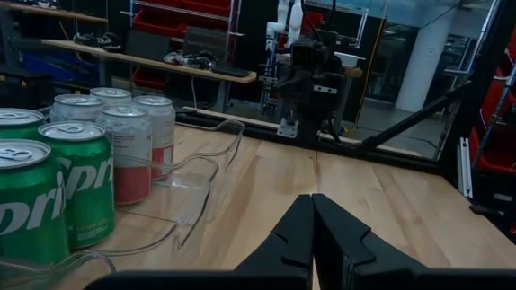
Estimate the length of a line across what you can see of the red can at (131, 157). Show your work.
Physical span ≈ 12.8 cm
Edges: (120, 105), (141, 199)
Span in pixels = √((141 - 120)² + (199 - 105)²) = 96 px
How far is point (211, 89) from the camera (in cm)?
305.8
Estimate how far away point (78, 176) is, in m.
0.27
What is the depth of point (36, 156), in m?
0.23
